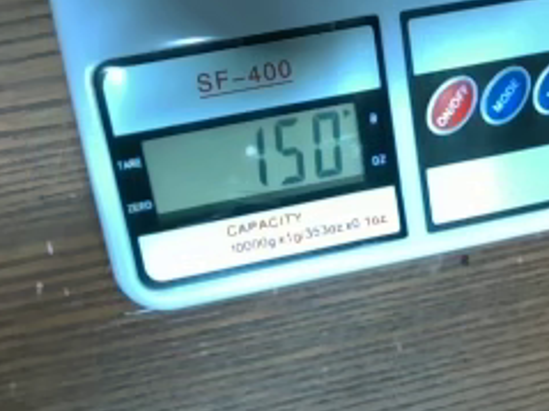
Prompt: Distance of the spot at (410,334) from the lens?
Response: I'd say 21.0 cm.

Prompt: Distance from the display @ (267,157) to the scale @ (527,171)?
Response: I get 6.9 cm.

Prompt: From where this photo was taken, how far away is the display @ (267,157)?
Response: Somewhere near 18.4 cm.

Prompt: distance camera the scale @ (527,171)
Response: 19.3 cm or so.

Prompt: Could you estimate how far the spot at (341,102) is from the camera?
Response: It's about 18.4 cm away.

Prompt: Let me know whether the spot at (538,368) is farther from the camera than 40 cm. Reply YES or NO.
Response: NO.

